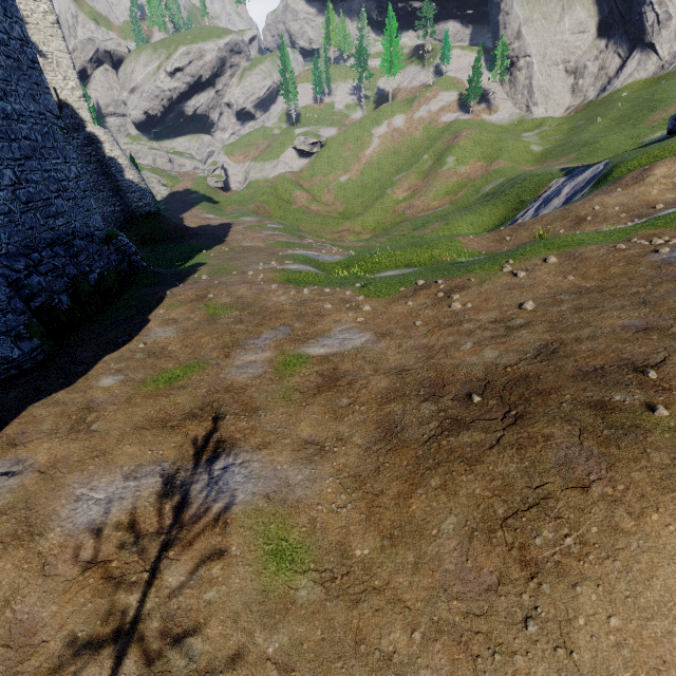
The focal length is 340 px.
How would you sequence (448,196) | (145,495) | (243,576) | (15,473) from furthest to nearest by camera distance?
(448,196)
(15,473)
(145,495)
(243,576)

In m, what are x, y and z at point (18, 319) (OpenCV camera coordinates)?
(-9.42, -0.54, 9.96)

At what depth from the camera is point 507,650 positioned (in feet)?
11.7

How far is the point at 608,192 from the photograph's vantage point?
18109mm

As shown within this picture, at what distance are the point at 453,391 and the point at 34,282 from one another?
13636 mm

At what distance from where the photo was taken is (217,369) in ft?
30.6

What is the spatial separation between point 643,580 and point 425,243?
61.9ft

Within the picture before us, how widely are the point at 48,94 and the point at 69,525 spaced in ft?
60.3

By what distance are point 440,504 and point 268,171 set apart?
78975 millimetres

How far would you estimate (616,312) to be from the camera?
709cm

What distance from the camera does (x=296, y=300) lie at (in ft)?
42.8

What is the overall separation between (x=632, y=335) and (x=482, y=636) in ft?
18.4

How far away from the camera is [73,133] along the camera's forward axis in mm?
30156

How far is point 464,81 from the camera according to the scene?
7269 centimetres

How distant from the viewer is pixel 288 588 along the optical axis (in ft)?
15.2

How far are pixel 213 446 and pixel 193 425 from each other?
3.01ft

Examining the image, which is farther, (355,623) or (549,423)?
(549,423)

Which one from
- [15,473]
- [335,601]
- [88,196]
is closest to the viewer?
[335,601]

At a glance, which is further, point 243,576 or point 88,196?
point 88,196

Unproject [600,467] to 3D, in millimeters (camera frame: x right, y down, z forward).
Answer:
(3182, 1569, 4098)

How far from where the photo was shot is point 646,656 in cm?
313

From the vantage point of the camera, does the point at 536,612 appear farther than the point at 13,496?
No

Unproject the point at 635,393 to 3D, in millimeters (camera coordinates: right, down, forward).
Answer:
(4206, 784, 4781)
